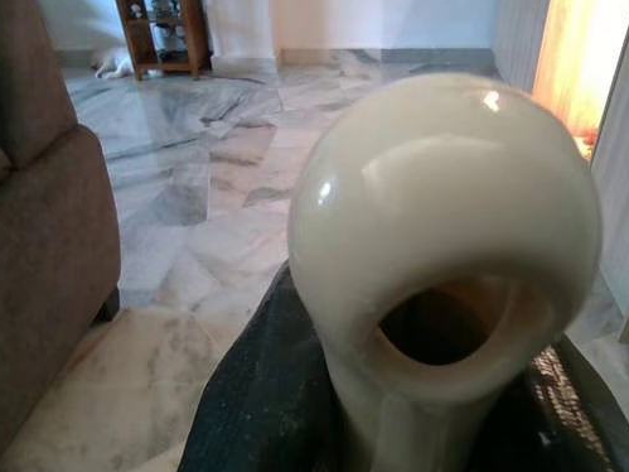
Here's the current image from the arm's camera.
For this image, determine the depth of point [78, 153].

~95 cm

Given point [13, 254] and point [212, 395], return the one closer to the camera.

point [212, 395]

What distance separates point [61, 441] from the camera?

~95 cm

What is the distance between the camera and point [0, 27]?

~83 cm

